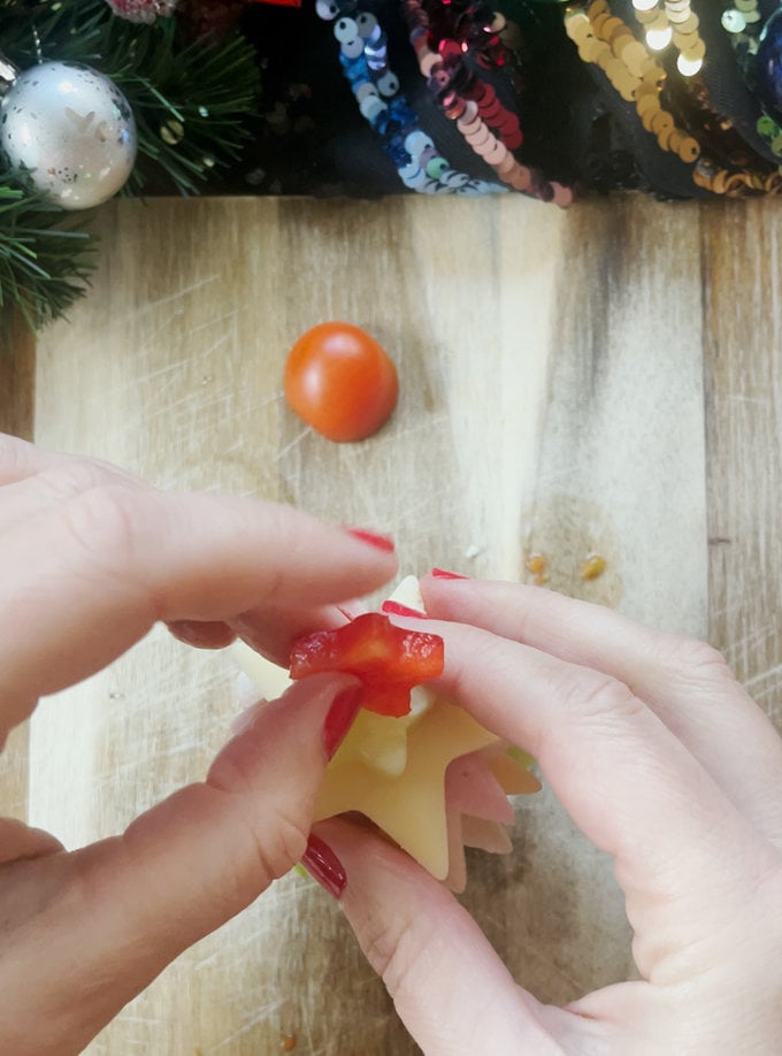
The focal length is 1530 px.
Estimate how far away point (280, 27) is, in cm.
35.4
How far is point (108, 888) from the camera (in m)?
0.237
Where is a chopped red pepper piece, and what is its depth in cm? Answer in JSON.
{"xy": [373, 659], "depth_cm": 25.4}
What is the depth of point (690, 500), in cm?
34.6
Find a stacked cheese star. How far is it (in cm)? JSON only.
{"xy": [418, 770], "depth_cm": 28.1}
